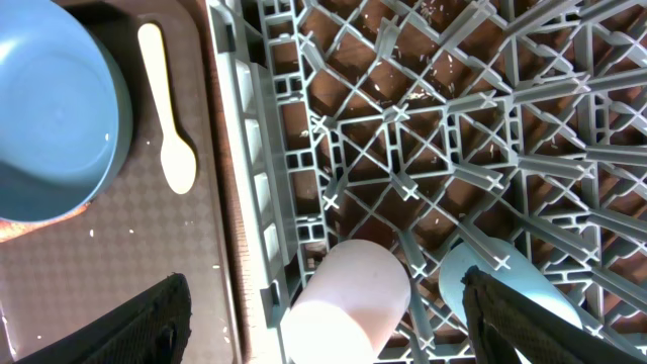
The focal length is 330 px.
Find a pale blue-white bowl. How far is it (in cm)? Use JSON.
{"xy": [66, 111], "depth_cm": 32.7}
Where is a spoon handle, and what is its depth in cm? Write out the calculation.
Position in the image: (149, 34)
Edges: (146, 23), (173, 133)
Size in the image = √((173 − 146)² + (133 − 23)²) = 113 px
Real size ≈ 10.4 cm
Depth = focal length × real size / size in the image = 330 × 10.4 / 113 = 30.4 cm
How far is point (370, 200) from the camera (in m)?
0.299
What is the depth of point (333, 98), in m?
0.295
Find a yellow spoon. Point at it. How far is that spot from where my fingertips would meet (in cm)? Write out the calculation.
Where the fingertips would meet: at (319, 300), depth ≈ 9.5 cm
Yellow spoon: at (178, 157), depth ≈ 31.7 cm
Forward = object depth − fingertip depth = 31.7 − 9.5 = 22.2 cm
Right of the fingertips ≈ -13.7 cm
Down from the fingertips ≈ -5.7 cm
Distance = √(forward² + right² + down²) = √(22.2² + (-13.7)² + (-5.7)²) = 26.7 cm
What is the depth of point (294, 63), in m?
0.290
